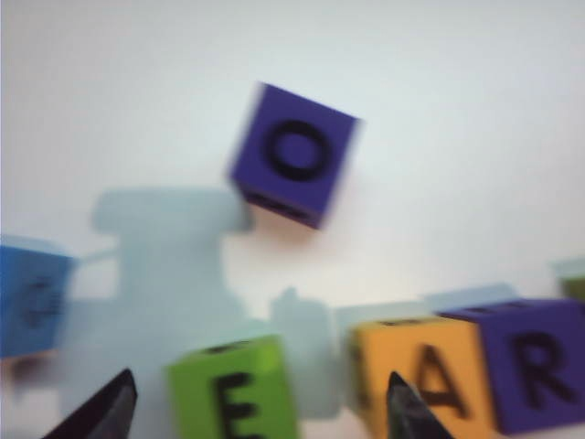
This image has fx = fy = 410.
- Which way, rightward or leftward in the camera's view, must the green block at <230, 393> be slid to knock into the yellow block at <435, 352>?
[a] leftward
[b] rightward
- b
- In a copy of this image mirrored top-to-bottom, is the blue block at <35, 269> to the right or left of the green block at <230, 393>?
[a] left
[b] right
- a
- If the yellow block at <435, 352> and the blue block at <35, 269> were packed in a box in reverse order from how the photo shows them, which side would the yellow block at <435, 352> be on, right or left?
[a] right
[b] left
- b
